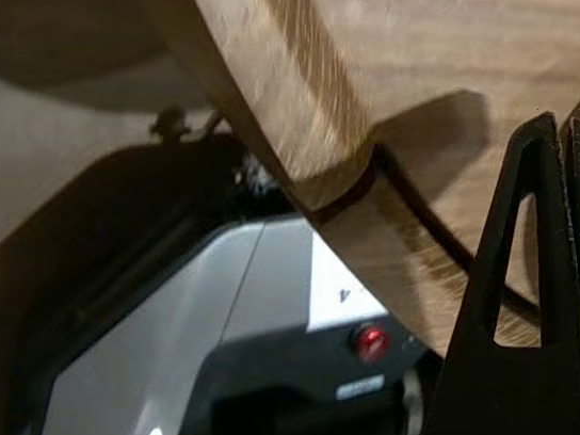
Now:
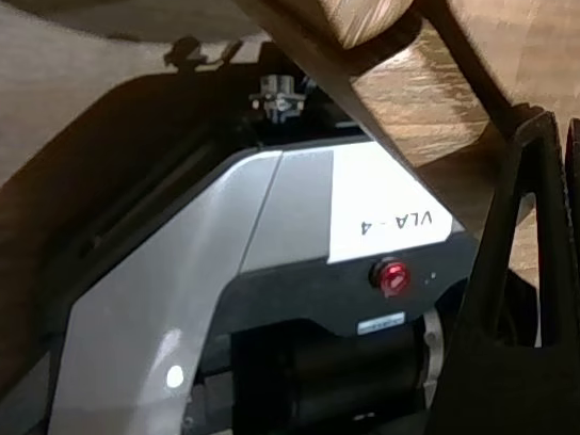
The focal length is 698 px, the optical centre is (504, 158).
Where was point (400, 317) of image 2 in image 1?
[379, 380]
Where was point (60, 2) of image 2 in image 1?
[50, 78]
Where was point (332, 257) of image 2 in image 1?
[311, 324]
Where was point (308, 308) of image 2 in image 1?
[288, 375]
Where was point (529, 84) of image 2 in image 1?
[468, 219]
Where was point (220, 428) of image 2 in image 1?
out of view
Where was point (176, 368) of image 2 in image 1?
out of view
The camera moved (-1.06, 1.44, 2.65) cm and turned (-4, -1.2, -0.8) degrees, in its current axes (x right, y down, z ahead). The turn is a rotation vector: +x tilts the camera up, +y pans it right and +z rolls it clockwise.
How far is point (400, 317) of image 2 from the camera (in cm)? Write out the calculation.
Same point in image 1: (379, 380)
Lens distortion: small
With the camera's turn undone = (379, 380) rotated by (4, 1.2, 0.8) degrees = (394, 325)
Disparity in y = 325 − 317 = 8 px, too small to triangulate
Depth ≈ 62.5 cm
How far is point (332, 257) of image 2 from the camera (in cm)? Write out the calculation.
Same point in image 1: (311, 324)
Lens distortion: small
With the camera's turn undone = (311, 324) rotated by (4, 1.2, 0.8) degrees = (327, 270)
Disparity in y = 270 − 257 = 13 px
Pixels from centre = 270 − 158 = 112 px
Depth = (focal length × move down − pixels from centre × move ahead) ÷ disparity = (698 × 1.44 − 112 × 2.65) ÷ 13 = (1005.12 − 296.8) ÷ 13 = 708.32 ÷ 13 = 54.5 cm
